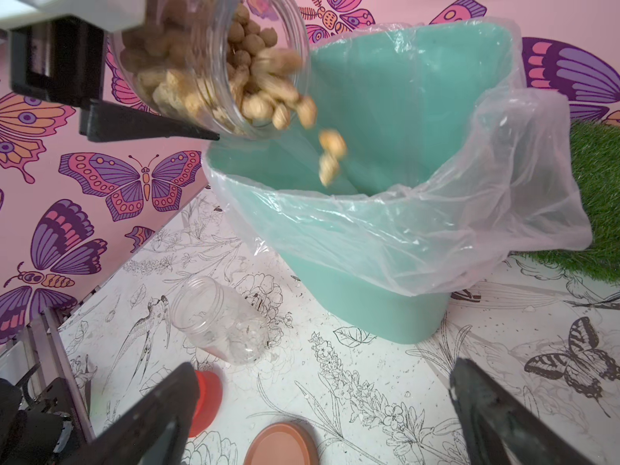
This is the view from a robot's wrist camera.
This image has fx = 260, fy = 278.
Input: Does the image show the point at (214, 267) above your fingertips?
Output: Yes
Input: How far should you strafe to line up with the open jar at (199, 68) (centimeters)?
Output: 7.2 cm left
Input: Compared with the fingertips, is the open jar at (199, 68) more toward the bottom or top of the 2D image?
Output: Top
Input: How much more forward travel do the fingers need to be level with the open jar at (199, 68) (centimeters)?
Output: Approx. 10.7 cm
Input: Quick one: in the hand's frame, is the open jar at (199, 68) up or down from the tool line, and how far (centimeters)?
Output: 9.7 cm up
